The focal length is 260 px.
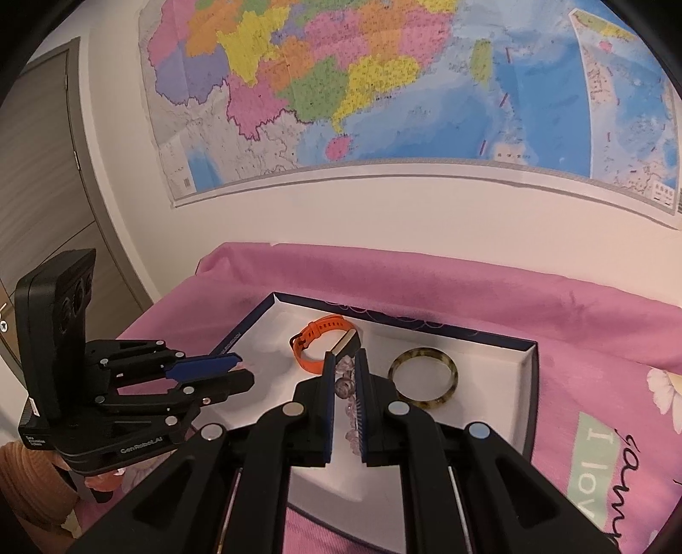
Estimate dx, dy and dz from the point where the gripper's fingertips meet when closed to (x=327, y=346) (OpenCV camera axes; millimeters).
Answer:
(-17, 17, 138)

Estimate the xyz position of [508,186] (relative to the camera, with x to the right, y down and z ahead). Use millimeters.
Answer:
(162, -107, 203)

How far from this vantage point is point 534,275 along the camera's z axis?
0.23 meters

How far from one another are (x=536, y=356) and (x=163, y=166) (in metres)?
0.76

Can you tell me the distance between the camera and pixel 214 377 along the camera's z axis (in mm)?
148

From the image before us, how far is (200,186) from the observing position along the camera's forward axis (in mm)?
440

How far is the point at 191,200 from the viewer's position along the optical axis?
1.599 ft

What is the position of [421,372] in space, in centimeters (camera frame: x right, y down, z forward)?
(7.0, 6.9, 21.8)

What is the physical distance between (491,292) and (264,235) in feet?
1.18

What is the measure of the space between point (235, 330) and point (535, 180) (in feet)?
1.16

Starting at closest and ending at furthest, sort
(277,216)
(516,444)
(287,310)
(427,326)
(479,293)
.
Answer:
(516,444)
(427,326)
(479,293)
(287,310)
(277,216)

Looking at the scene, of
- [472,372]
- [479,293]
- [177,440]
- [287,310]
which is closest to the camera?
[177,440]

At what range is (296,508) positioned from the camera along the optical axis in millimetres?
124

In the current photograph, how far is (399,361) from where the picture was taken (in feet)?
0.75

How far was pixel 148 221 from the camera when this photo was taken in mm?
708

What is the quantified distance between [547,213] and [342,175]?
23.6 centimetres

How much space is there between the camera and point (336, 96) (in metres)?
0.23

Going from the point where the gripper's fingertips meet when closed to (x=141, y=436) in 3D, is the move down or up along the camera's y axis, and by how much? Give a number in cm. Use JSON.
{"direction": "down", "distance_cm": 3.1}

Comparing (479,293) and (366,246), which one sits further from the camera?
(366,246)

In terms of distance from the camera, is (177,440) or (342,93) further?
(342,93)

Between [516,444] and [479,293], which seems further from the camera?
[479,293]

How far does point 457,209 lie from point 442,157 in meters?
0.06

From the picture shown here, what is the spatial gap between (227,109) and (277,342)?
1.161 feet

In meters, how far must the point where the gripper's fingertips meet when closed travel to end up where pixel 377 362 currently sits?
0.12

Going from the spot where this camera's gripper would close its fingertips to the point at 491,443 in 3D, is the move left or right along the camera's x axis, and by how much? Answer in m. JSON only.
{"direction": "right", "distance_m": 0.041}

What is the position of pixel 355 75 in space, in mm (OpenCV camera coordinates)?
(13, -229, 201)

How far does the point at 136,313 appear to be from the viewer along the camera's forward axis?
1.06 metres
